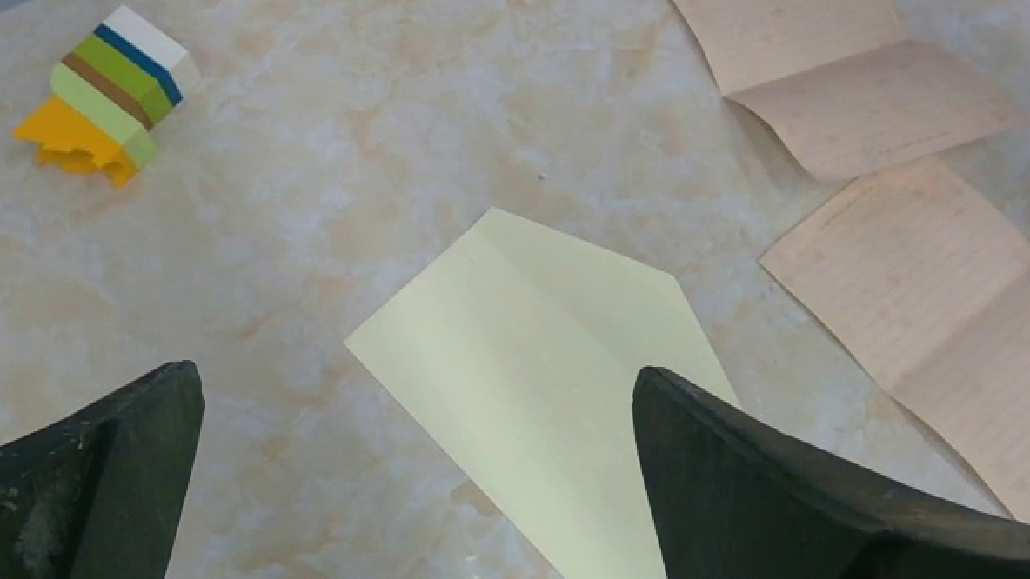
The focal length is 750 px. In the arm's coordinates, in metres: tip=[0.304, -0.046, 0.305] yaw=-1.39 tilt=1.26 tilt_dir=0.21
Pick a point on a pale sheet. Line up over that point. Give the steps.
Pale sheet: at (508, 346)
Going straight down, the gripper lands at: (442, 523)
Gap right in the image ≈ 0.041 m
Gap up in the image ≈ 0.100 m
Image right, in the arm's axes = (cos(yaw), sin(yaw)) = (cos(-1.39), sin(-1.39)) = (0.180, -0.984)
Image up, in the arm's axes = (-sin(yaw), cos(yaw)) = (0.984, 0.180)
Move = gap right · image right + gap up · image up = 0.041 · (0.180, -0.984) + 0.100 · (0.984, 0.180) = (0.106, -0.022) m
Goal = tip + move = (0.304, -0.046) + (0.106, -0.022) = (0.410, -0.068) m
Length of the move = √(0.106² + (-0.022)²) = 0.108 m
Lined up before moving (within 0.02 m)? 0.108 ≥ 0.02, so no
